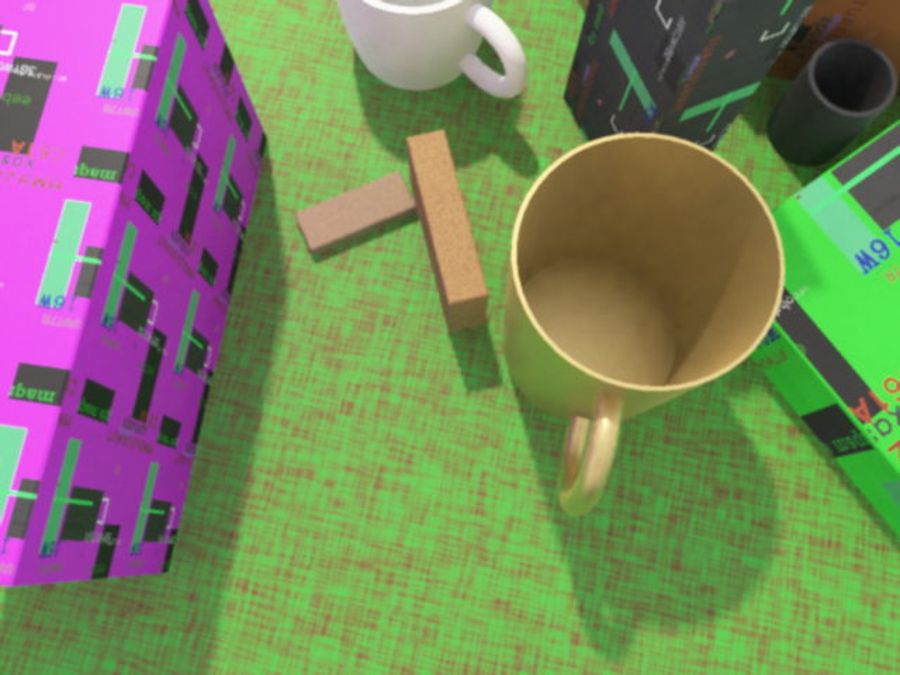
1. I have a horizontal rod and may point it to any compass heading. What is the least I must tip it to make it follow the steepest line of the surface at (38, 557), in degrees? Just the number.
90
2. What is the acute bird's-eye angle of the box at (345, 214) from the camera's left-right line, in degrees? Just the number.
25
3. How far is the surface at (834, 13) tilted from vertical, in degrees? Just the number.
0
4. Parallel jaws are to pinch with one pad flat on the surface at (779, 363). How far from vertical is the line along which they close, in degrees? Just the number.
90
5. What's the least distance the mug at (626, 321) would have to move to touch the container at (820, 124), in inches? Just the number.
3.7
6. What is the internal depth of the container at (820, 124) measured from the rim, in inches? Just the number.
1.7
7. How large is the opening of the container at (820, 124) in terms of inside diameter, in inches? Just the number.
1.4
